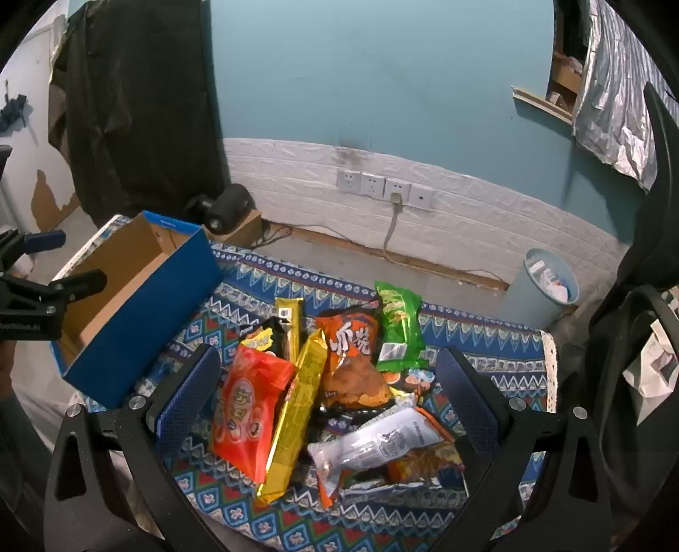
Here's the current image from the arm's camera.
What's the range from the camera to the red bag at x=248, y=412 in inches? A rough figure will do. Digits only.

9

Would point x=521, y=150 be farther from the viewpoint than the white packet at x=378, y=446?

Yes

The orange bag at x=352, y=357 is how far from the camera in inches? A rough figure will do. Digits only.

11

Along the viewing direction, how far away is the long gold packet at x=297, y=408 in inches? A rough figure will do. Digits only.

10

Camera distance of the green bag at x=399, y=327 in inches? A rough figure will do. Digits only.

13

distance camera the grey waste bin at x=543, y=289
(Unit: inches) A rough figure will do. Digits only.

22

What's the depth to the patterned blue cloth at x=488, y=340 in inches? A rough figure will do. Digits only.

14

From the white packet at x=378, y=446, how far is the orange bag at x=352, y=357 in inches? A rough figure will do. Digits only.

4

